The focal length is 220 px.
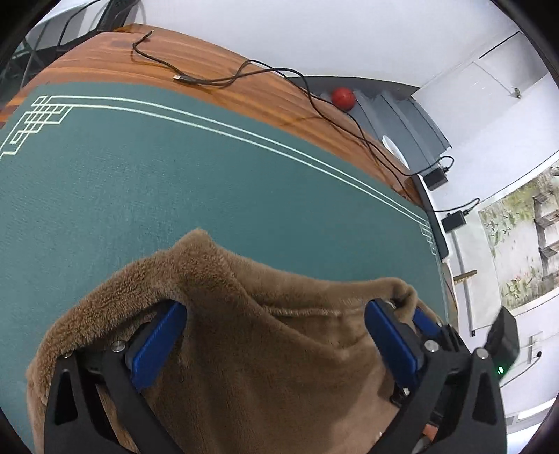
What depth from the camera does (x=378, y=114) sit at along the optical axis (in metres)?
1.428

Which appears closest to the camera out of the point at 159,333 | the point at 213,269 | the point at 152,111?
the point at 159,333

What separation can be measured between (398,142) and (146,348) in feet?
5.572

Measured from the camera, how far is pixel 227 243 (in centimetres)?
14.3

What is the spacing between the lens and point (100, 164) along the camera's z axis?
0.357 ft

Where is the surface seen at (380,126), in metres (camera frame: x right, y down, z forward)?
(0.797, -0.845, 1.326)

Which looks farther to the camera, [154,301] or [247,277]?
[247,277]

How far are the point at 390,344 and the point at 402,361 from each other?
12 millimetres

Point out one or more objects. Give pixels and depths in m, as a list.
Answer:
- brown fleece garment [244, 349]: 0.110 m

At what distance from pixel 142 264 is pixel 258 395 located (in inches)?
3.89

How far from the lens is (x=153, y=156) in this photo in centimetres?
13.5

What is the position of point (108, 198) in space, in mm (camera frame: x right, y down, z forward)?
(-109, -26, 107)

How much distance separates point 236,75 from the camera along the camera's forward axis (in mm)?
248

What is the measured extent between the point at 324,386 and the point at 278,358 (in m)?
0.046

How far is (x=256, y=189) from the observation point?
17.6 cm

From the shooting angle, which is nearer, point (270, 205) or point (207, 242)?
point (207, 242)

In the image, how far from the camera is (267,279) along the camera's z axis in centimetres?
13.1

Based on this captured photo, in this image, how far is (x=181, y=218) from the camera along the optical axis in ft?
0.432
